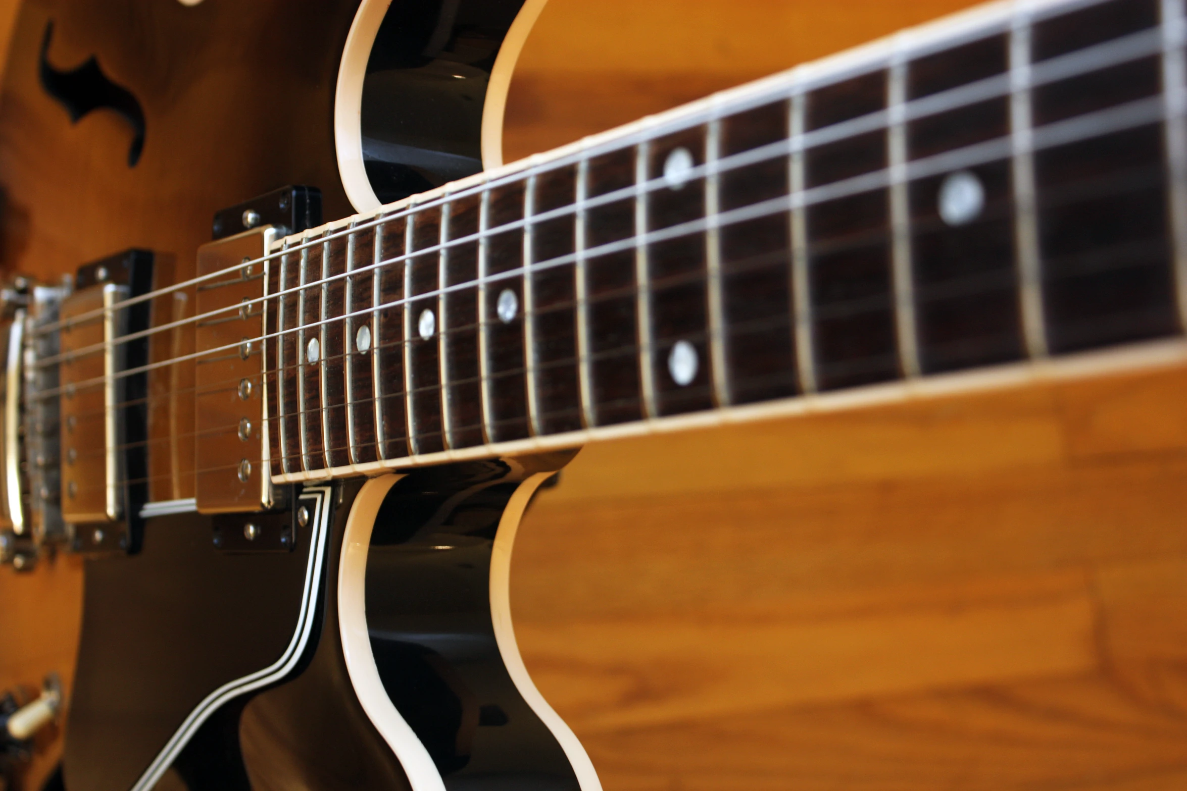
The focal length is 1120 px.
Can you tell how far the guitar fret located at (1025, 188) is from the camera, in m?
0.154 m
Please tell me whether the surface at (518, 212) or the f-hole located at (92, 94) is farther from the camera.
The f-hole located at (92, 94)
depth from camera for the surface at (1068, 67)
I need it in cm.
15.3 cm
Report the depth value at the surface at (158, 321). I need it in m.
0.335 m
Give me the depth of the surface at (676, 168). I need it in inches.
7.7 in
